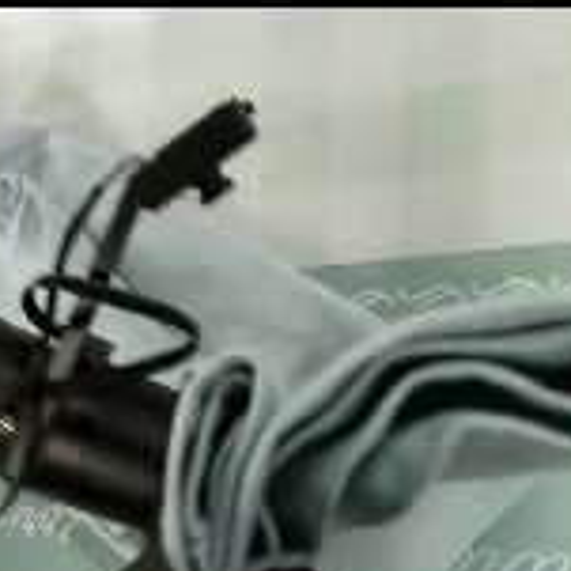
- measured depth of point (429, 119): 17 inches
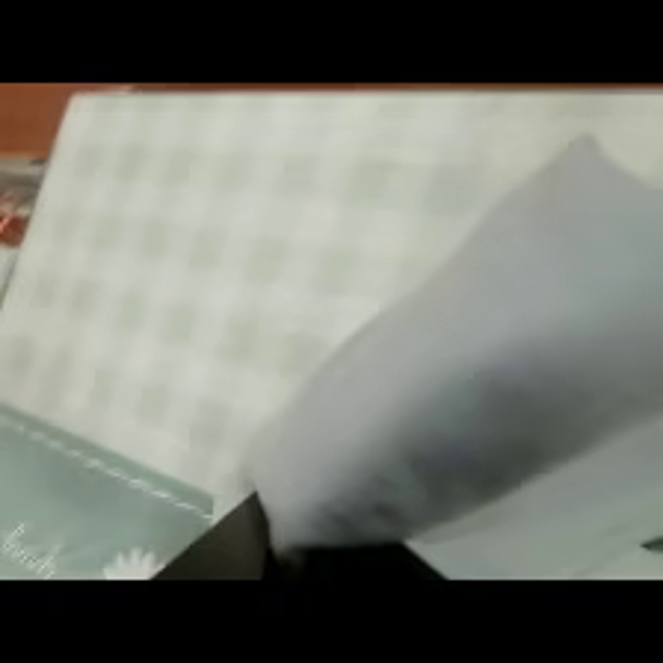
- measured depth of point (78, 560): 28 inches
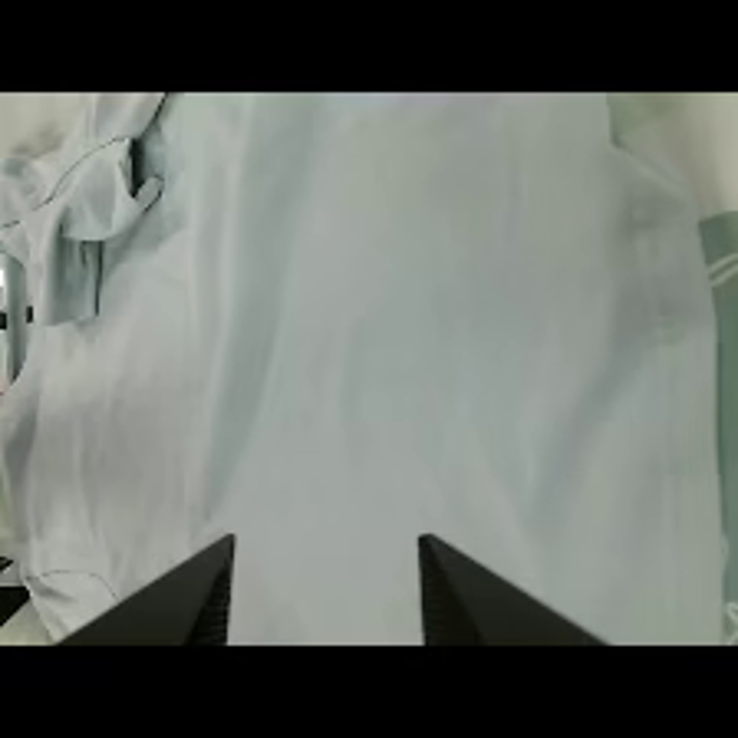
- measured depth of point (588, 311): 12 inches
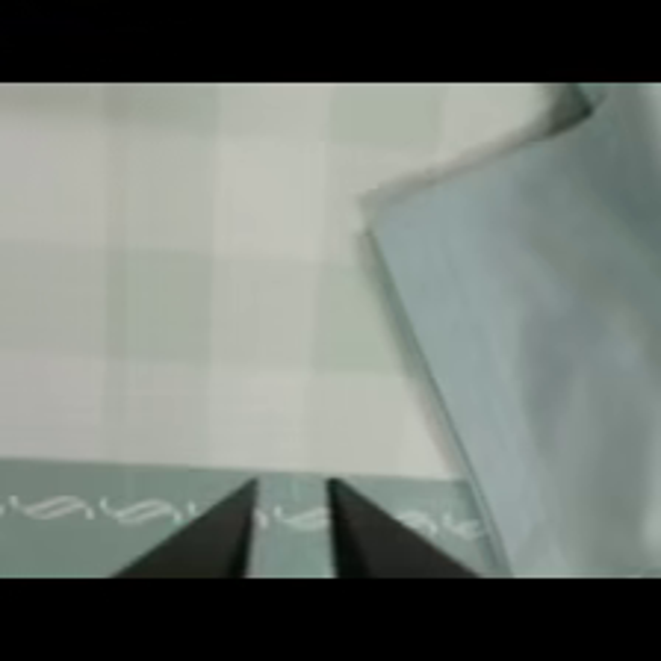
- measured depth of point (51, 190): 10 inches
